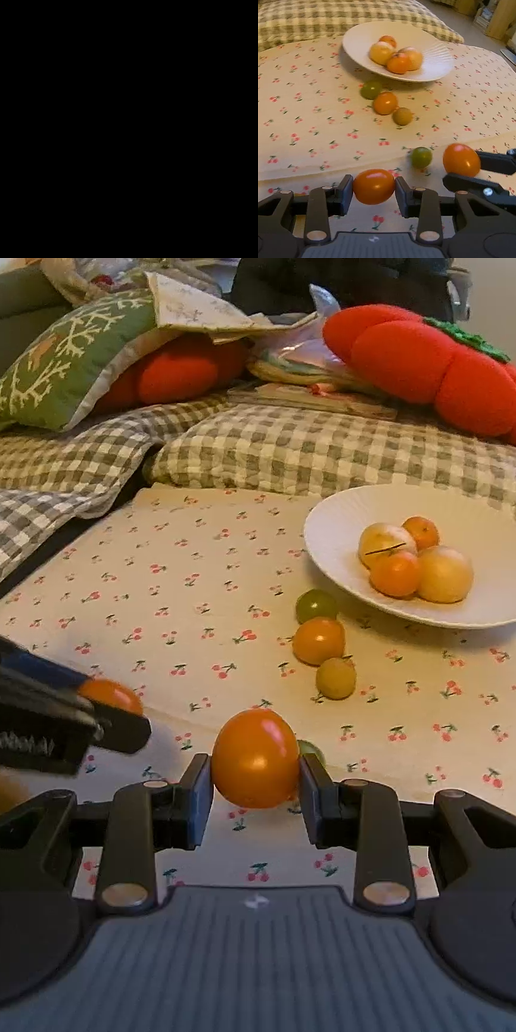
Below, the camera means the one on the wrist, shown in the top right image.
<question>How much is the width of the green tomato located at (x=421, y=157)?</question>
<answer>Around 3.0cm across.</answer>
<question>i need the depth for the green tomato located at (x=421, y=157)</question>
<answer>Roughly 23.3cm from the viewpoint.</answer>
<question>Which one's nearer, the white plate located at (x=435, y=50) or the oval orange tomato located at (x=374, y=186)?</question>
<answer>That would be the oval orange tomato.</answer>
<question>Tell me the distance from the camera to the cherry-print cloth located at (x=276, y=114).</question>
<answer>Roughly 26.3cm.</answer>
